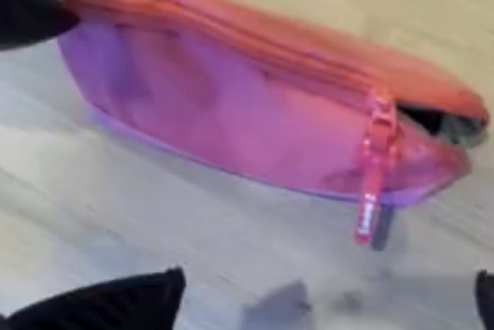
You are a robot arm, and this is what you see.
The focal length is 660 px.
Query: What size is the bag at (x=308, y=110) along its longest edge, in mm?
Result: 198mm.
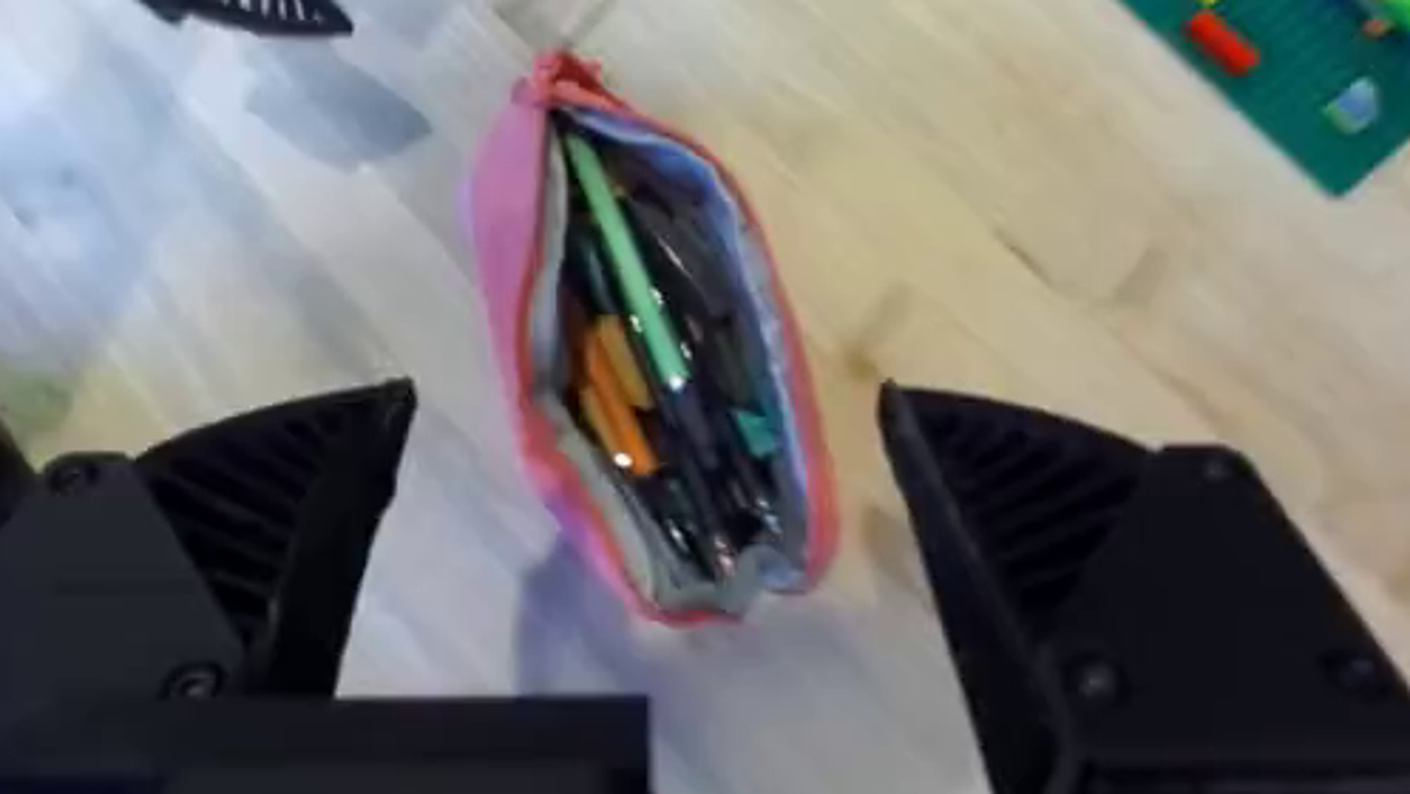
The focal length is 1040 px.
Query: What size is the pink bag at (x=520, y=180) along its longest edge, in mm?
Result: 214mm.
